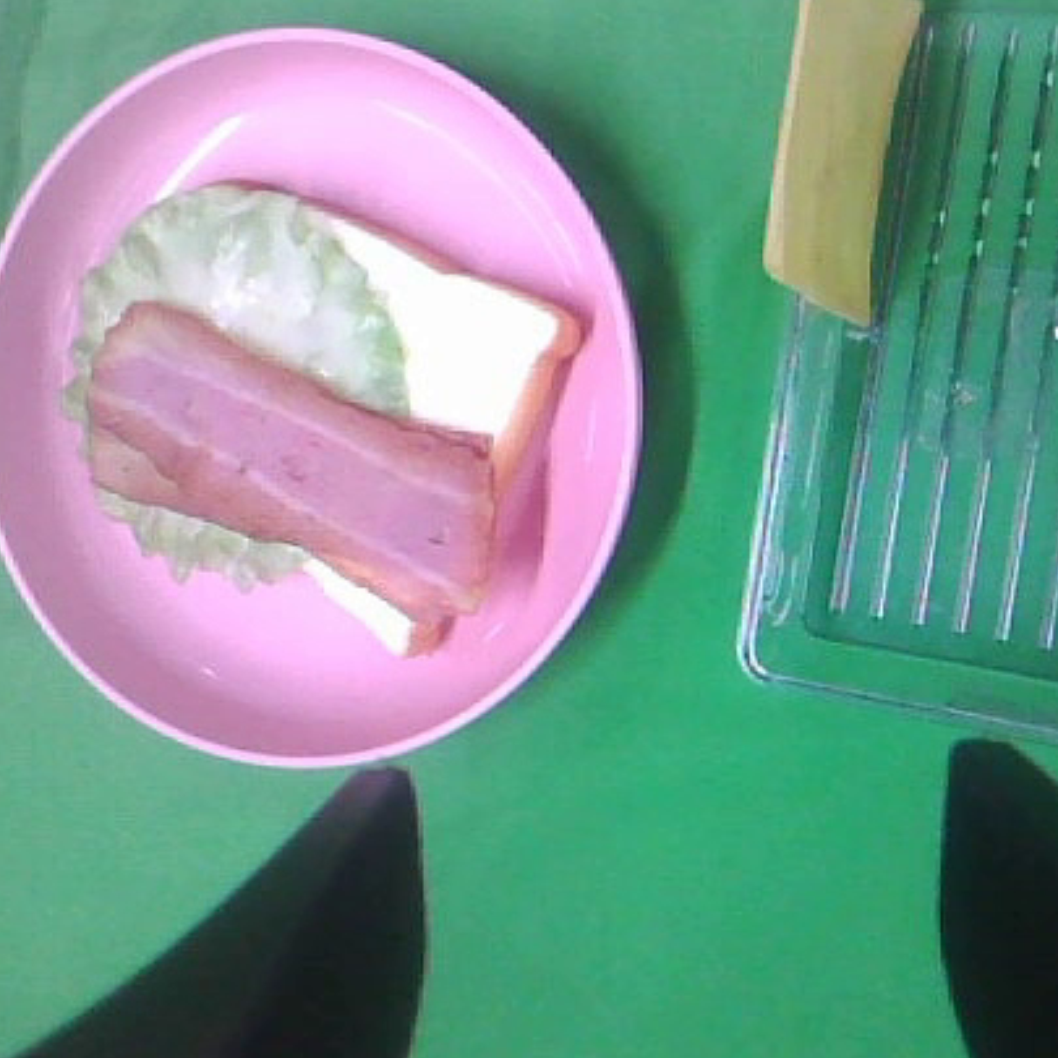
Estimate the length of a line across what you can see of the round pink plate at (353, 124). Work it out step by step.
Physical size: about 20.6 cm
Edges: (306, 30), (306, 764)
Apparent size = 764 - 30 = 734 px
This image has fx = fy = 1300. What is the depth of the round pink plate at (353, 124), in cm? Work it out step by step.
Depth = focal length * physical size / apparent size = 1300 * 20.6 / 734 = 36.5 cm
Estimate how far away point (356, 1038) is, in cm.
9.8
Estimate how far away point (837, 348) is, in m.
0.356
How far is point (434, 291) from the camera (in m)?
0.365
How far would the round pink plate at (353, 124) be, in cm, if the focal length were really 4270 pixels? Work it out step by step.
Depth = focal length * physical size / apparent size = 4270 * 20.6 / 734 = 119.8 cm
